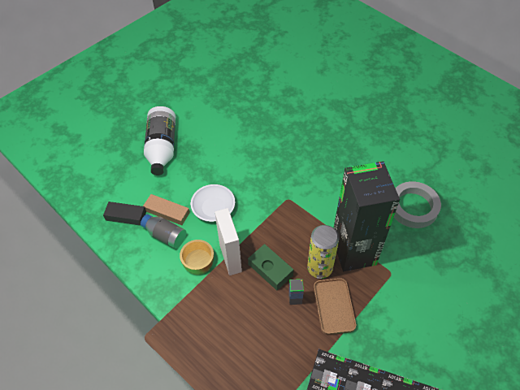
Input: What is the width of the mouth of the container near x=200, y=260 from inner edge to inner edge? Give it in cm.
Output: 6.1 centimetres
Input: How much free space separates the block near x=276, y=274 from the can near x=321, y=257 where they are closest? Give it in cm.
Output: 3.2 centimetres
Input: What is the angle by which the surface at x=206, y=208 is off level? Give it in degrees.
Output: 1°
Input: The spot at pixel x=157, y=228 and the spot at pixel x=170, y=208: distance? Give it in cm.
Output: 7.1 centimetres
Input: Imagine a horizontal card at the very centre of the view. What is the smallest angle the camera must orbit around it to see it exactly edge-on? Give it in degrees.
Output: 56°
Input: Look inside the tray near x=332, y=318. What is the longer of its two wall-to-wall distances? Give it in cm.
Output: 11.0 centimetres
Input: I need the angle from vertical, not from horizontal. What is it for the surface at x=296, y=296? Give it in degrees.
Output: 0°
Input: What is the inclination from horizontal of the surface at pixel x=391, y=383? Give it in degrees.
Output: 0°
